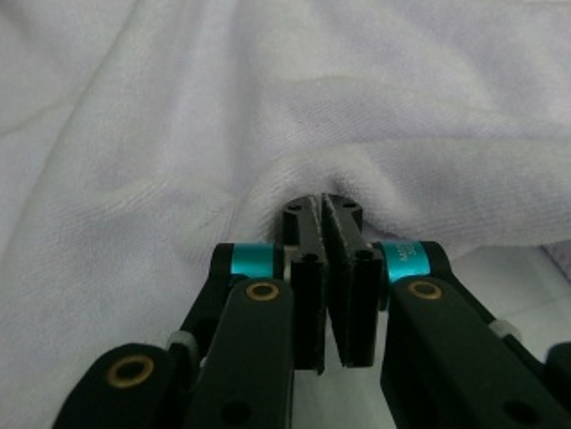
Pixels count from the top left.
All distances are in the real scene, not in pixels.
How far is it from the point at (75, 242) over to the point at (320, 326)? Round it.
9 cm
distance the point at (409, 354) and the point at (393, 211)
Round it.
6 cm
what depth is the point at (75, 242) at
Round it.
13 cm
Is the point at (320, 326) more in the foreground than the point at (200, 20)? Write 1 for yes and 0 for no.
1
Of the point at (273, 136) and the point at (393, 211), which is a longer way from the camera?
the point at (273, 136)
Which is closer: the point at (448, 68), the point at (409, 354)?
the point at (409, 354)
